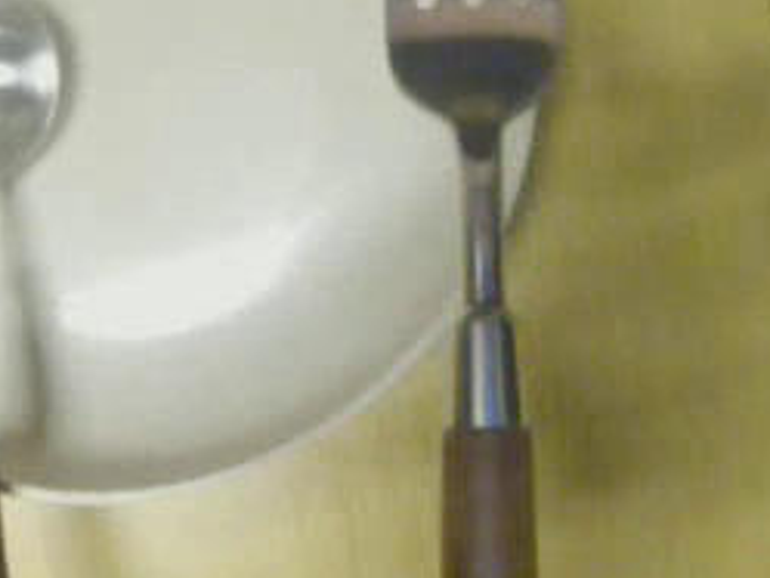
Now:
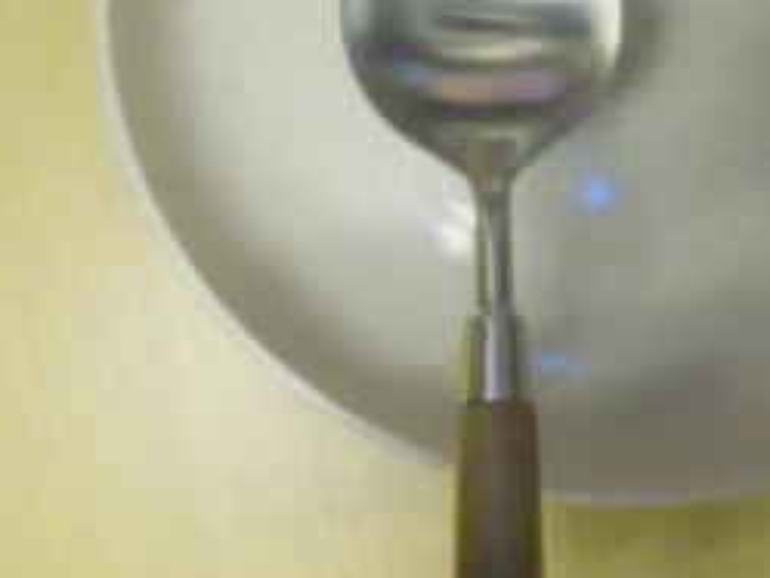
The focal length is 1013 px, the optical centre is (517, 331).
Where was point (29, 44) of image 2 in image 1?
out of view
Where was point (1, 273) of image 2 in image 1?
out of view
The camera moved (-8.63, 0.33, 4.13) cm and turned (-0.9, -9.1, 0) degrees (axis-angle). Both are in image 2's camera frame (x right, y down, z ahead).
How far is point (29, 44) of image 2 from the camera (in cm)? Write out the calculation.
Same point in image 1: out of view, so can't triangulate
Depth ≈ 20.4 cm
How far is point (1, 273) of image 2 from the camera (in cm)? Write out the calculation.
Same point in image 1: out of view, so can't triangulate
Depth ≈ 21.2 cm
